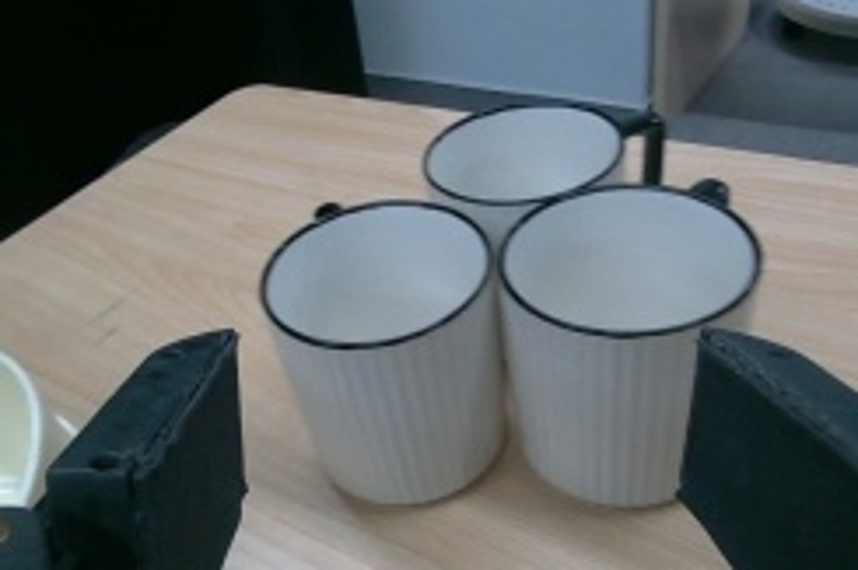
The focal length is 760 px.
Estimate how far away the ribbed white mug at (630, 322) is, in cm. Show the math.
Physical size ≈ 12.1 cm
Endpoints: (630, 187), (630, 505)
Size in pixels = 505 − 187 = 318 px
Distance = focal length × physical size / size in pixels = 760 × 12.1 / 318 = 28.9 cm
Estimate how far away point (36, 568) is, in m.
0.06
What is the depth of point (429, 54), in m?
1.80
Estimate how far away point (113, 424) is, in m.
0.07
